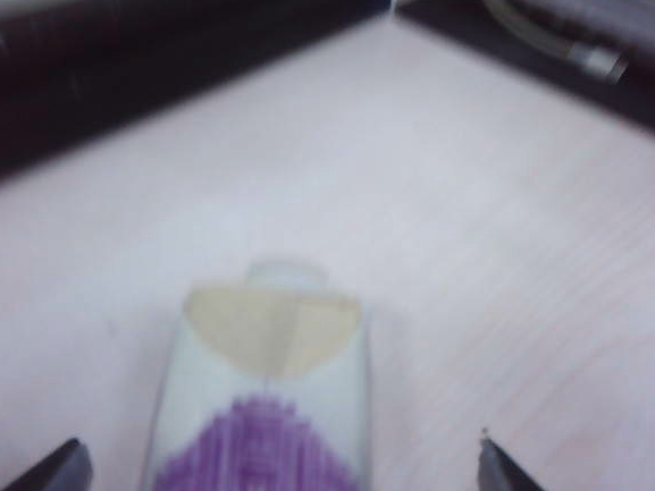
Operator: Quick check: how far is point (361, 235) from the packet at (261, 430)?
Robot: around 10.2 centimeters
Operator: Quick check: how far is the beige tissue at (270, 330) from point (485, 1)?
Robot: around 30.1 centimeters
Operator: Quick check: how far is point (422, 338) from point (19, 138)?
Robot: around 17.0 centimeters
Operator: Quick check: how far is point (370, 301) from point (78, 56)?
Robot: around 15.4 centimeters
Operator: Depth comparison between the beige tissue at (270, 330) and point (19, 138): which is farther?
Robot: point (19, 138)
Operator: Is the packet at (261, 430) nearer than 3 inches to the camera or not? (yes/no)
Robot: no
